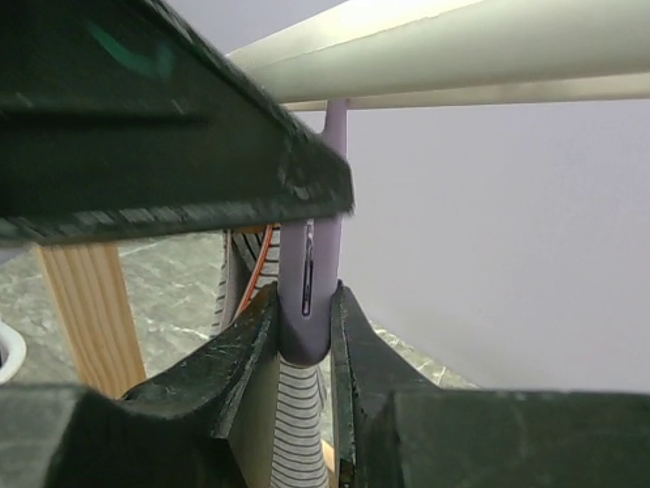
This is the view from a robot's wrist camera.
Question: Does the purple clip at (x=305, y=276) appear closer to the camera than point (x=219, y=402) in this picture? True or false?
Answer: False.

Question: Does point (x=200, y=226) appear closer to the camera than point (x=578, y=359) in this picture? True or false?
Answer: True.

Question: Does point (x=256, y=175) appear closer to the camera than point (x=283, y=24) in this picture? True or false?
Answer: True.

